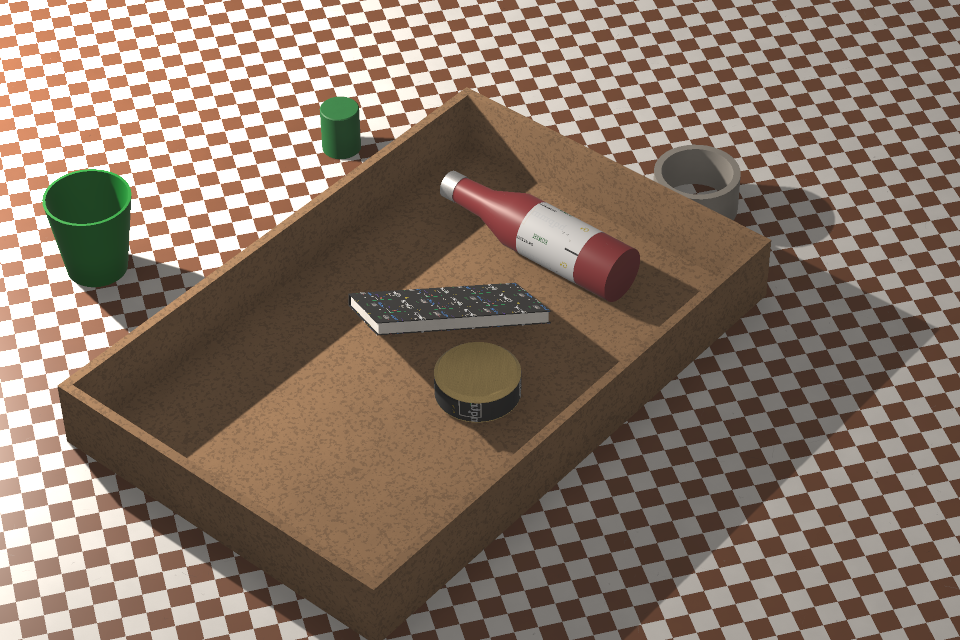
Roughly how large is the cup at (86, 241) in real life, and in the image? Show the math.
Actual size ≈ 12.0 cm
Edges: (86, 169), (86, 286)
Size in pixels = 286 − 169 = 117 px
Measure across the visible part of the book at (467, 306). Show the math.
Actual size ≈ 18.2 cm
Edges: (357, 314), (540, 302)
Size in pixels = √((540 − 357)² + (314 − 302)²) = 183 px
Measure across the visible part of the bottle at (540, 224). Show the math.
Actual size ≈ 5.7 cm
Edges: (525, 255), (551, 205)
Size in pixels = √((551 − 525)² + (255 − 205)²) = 56 px
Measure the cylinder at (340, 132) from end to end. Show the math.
Actual size ≈ 6.6 cm
Edges: (338, 97), (342, 158)
Size in pixels = √((342 − 338)² + (158 − 97)²) = 61 px
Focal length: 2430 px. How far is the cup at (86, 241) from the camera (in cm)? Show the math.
Depth = focal length × actual size / size in pixels = 2430 × 12.0 / 117 = 249.2 cm
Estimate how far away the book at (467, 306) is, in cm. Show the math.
Depth = focal length × actual size / size in pixels = 2430 × 18.2 / 183 = 241.7 cm
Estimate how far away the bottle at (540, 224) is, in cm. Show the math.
Depth = focal length × actual size / size in pixels = 2430 × 5.7 / 56 = 247.3 cm
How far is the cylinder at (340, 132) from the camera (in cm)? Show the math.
Depth = focal length × actual size / size in pixels = 2430 × 6.6 / 61 = 262.9 cm
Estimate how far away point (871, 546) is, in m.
2.237
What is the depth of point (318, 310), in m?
2.476
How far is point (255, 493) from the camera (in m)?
2.289
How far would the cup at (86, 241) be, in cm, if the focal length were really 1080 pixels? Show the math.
Depth = focal length × actual size / size in pixels = 1080 × 12.0 / 117 = 110.8 cm
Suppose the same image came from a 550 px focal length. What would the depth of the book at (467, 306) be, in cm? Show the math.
Depth = focal length × actual size / size in pixels = 550 × 18.2 / 183 = 54.7 cm
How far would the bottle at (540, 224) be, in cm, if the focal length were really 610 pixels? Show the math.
Depth = focal length × actual size / size in pixels = 610 × 5.7 / 56 = 62.1 cm
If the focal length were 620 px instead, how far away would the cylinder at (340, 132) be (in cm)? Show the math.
Depth = focal length × actual size / size in pixels = 620 × 6.6 / 61 = 67.1 cm
